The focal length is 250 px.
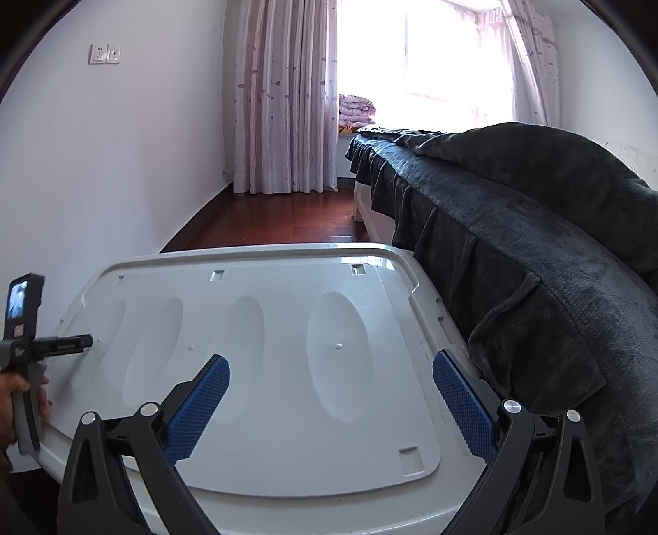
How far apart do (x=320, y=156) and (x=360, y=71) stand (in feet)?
3.519

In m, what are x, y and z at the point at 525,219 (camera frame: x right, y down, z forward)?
(0.238, -0.080, 0.236)

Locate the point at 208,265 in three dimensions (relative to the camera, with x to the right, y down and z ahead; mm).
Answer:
(-211, -32, 395)

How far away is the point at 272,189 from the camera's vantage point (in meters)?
1.788

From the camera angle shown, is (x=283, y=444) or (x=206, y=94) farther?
(x=206, y=94)

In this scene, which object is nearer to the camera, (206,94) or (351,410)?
(351,410)

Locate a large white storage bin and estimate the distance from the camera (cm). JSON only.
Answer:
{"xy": [263, 370], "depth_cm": 24.5}

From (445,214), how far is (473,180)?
9.6 centimetres

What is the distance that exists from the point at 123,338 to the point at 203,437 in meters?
0.200

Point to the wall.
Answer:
(103,164)

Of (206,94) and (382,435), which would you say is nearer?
(382,435)

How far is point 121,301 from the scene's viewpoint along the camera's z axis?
0.310m

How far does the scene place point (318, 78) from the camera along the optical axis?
1319mm

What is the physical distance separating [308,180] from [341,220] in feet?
1.879

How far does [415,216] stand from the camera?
1.472 ft

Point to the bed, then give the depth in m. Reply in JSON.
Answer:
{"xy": [514, 230], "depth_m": 0.224}

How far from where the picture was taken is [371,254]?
1.428 ft

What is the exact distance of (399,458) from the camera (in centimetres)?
17.0

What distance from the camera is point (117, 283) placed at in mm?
343

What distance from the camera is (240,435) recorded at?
0.183 metres
